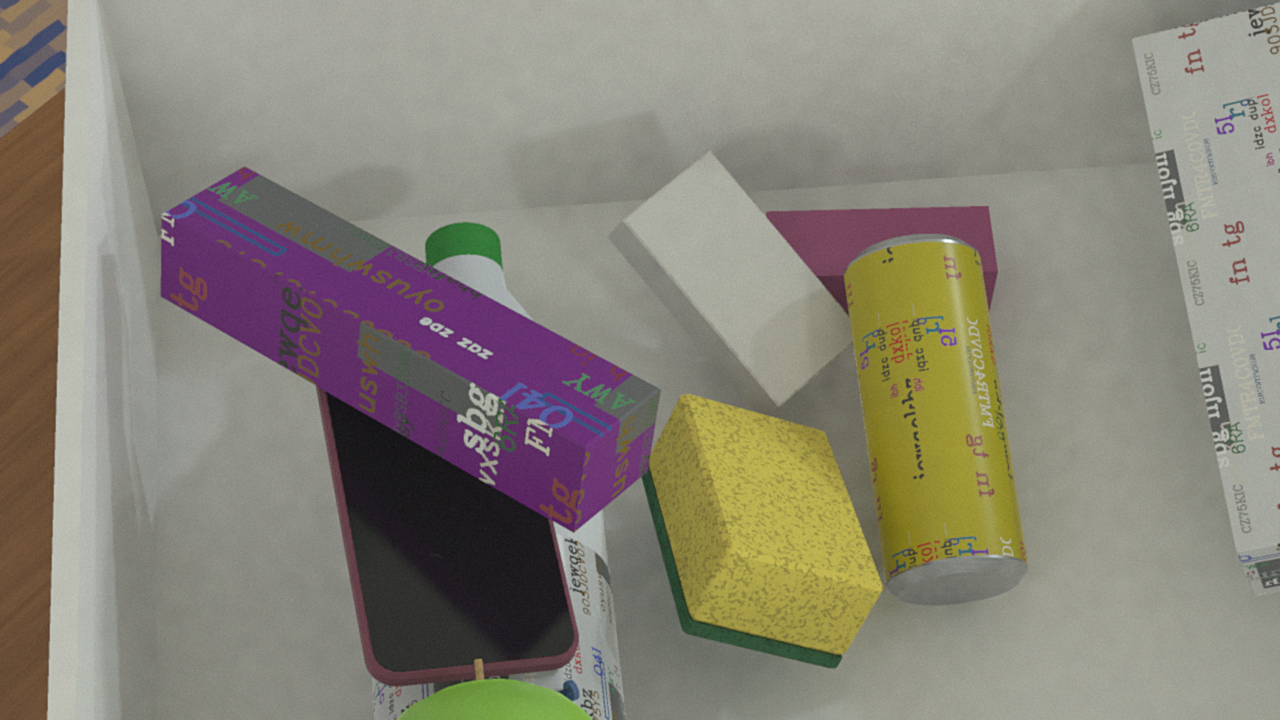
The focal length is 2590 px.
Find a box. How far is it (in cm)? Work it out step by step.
Pixel: (734, 284)
Opposite edges: (657, 192), (812, 377)
Apparent span = sqrt((812 - 657)**2 + (377 - 192)**2) = 241 px
True span ~ 9.4 cm
Distance = focal length * true span / apparent span = 2590 * 9.4 / 241 = 101.0 cm
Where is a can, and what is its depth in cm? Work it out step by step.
Pixel: (934, 421)
Opposite edges: (910, 235), (960, 603)
Apparent span = sqrt((960 - 910)**2 + (603 - 235)**2) = 371 px
True span ~ 14.0 cm
Distance = focal length * true span / apparent span = 2590 * 14.0 / 371 = 97.7 cm
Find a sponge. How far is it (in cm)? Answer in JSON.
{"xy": [758, 533], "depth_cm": 91.0}
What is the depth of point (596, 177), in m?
1.080
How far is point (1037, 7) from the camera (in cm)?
101.9
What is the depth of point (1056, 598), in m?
0.992
